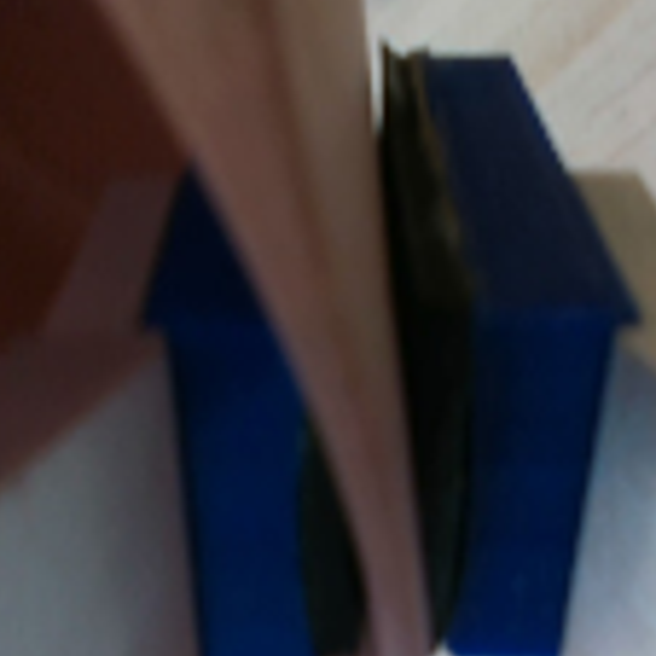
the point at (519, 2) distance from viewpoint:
5 inches
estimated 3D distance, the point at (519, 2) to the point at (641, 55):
1 inch
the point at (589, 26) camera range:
5 inches
